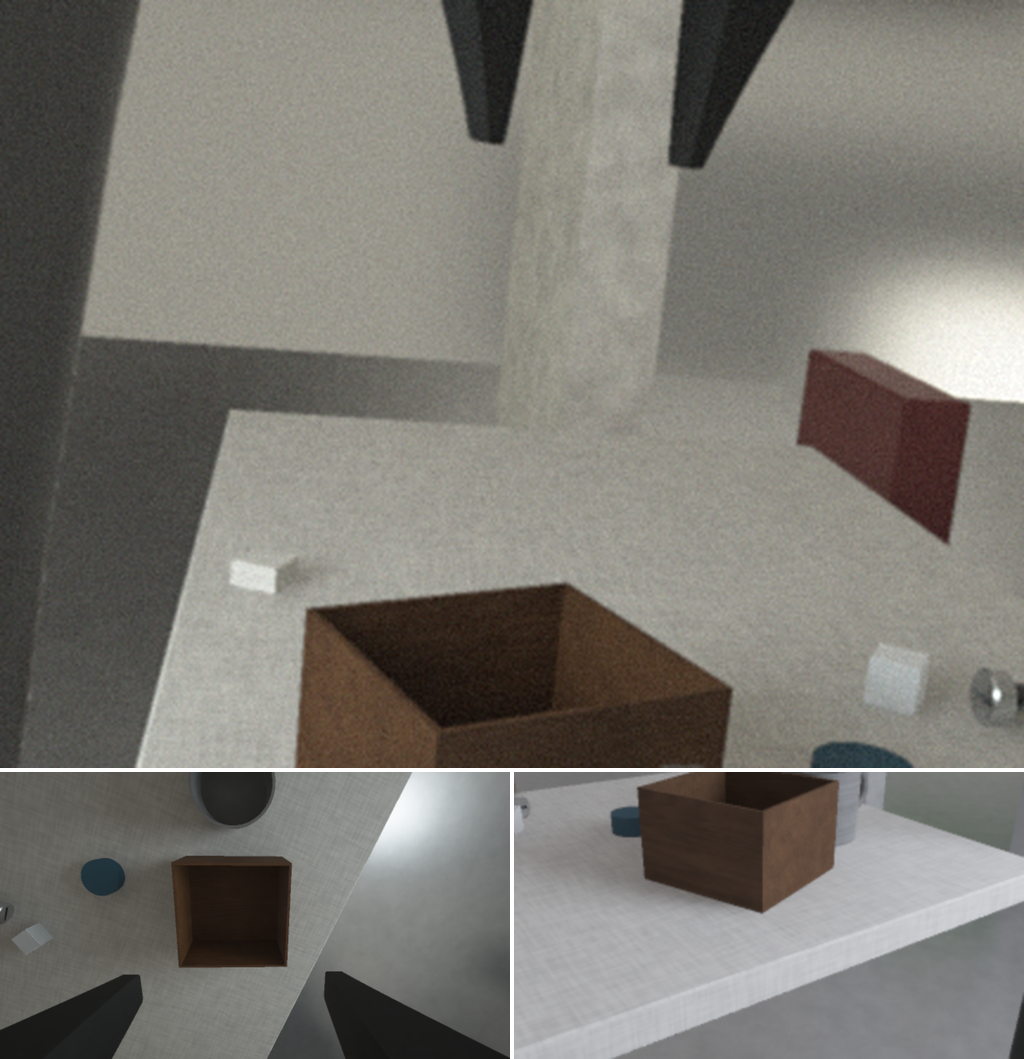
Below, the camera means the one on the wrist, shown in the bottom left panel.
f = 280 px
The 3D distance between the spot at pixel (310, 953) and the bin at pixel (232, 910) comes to 135 mm.
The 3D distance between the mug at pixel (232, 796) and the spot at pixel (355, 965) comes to 970 mm.
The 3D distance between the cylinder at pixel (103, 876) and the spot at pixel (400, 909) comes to 1048 mm.
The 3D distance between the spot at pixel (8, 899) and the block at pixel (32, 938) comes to 66 mm.
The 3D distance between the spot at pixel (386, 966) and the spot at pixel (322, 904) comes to 898 mm.
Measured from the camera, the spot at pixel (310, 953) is 432 mm away.
